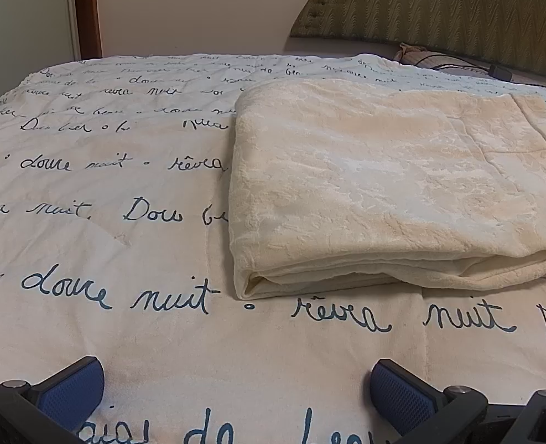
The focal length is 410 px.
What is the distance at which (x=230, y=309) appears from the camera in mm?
153

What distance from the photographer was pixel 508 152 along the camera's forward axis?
248 millimetres

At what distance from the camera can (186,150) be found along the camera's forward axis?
277mm

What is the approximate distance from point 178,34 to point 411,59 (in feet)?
2.602

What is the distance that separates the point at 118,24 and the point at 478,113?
4.618 feet

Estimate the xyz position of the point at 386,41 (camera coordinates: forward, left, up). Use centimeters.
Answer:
(128.7, -39.3, 62.3)

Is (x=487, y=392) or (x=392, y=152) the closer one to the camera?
(x=487, y=392)

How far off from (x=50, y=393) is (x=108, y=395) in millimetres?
34

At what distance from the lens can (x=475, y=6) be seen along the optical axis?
117.1 cm

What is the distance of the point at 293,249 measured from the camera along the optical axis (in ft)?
0.489

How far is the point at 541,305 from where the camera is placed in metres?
0.159

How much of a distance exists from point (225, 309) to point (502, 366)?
0.361 ft

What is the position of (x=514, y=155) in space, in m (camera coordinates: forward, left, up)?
(0.244, -0.163, 0.049)

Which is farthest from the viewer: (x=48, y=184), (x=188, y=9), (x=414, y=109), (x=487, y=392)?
(x=188, y=9)

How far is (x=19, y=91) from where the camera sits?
46.8 cm

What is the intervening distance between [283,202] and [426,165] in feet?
0.342

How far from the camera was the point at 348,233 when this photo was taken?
5.91 inches

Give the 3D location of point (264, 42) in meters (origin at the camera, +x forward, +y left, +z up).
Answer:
(1.349, 0.022, 0.625)

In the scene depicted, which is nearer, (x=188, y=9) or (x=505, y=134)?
(x=505, y=134)

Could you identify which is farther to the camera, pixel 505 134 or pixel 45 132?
pixel 45 132

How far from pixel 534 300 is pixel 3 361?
0.224 m

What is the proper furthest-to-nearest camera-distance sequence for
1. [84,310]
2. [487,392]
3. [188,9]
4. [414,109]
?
[188,9], [414,109], [84,310], [487,392]

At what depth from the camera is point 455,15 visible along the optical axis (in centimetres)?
120.1
